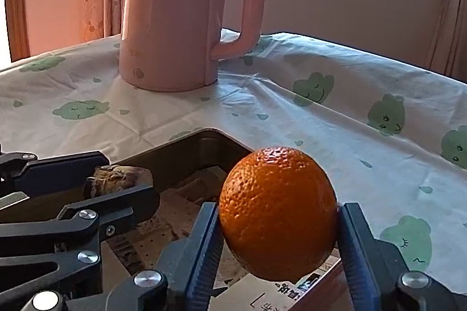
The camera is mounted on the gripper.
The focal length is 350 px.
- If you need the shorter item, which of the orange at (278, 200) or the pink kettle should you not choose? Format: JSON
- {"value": "the pink kettle"}
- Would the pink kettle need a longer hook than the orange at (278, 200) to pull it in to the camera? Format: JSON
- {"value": "yes"}
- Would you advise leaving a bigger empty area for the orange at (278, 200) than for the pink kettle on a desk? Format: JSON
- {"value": "no"}
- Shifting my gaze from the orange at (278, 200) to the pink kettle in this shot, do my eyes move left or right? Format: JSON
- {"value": "left"}
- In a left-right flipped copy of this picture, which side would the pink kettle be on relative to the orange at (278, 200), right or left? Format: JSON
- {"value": "right"}
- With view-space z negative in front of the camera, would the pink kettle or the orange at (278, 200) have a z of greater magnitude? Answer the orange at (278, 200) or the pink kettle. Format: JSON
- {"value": "the pink kettle"}
